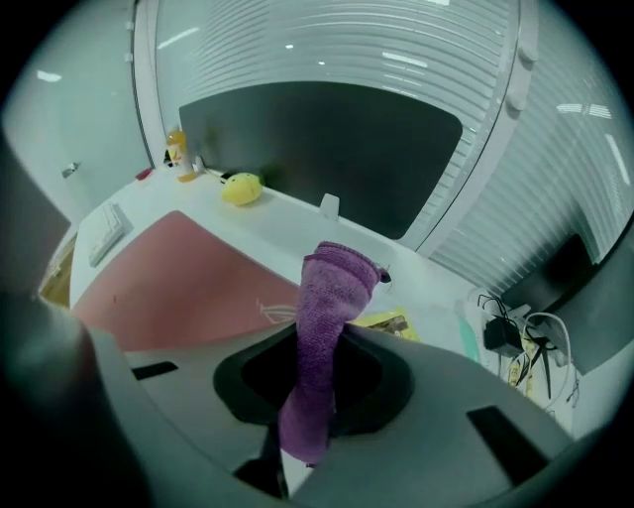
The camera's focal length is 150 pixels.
The vector from the cloth at pixel (324, 326) to the surface at (219, 147) has a length of 520 millimeters.
The vector from the surface at (291, 165) to the surface at (353, 332) has a length of 313 millimeters.
The vector from the surface at (343, 317) to the surface at (440, 333) has a length of 213 millimeters.
The vector from the surface at (191, 337) to the surface at (317, 213) has a length of 314 millimeters.
